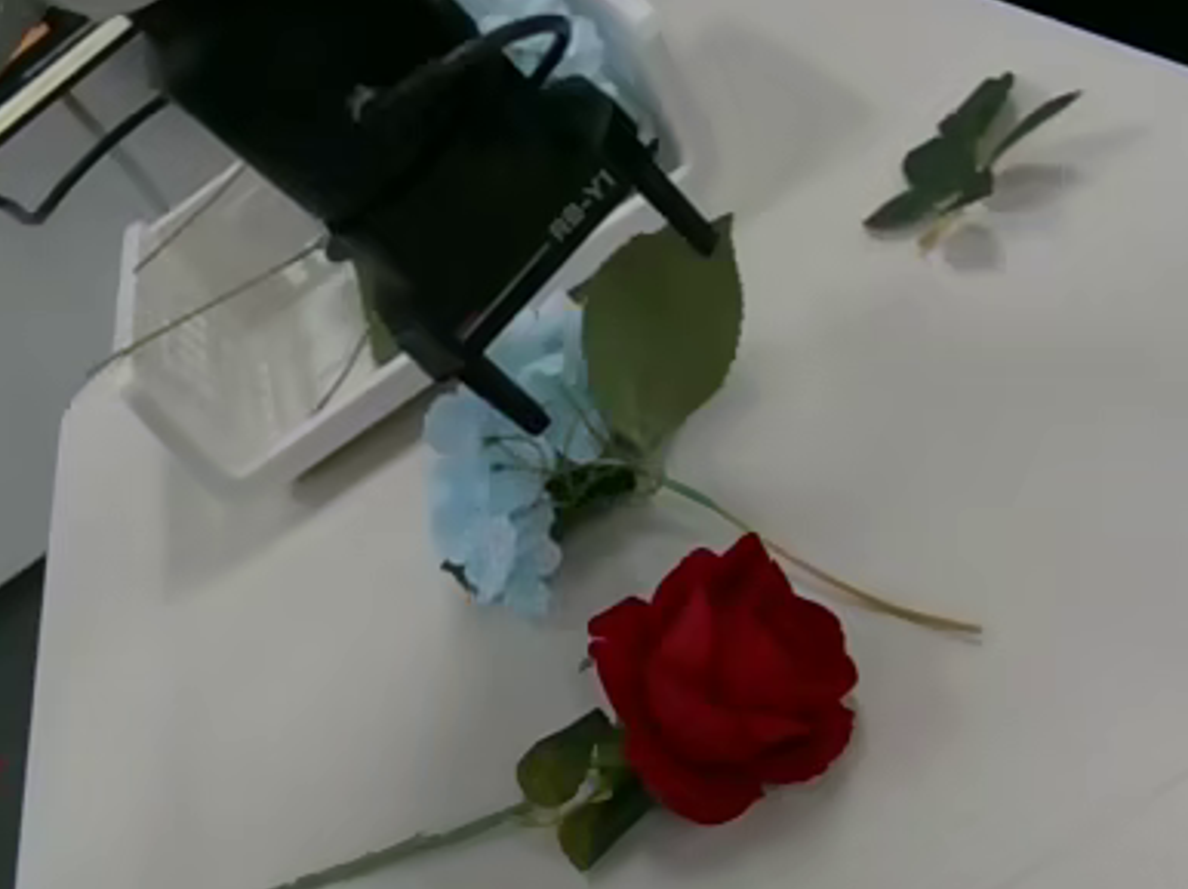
[request] Width of the red flower at x=721, y=684 please.
a) 2 cm b) 9 cm c) 6 cm d) 4 cm
[reply] b)
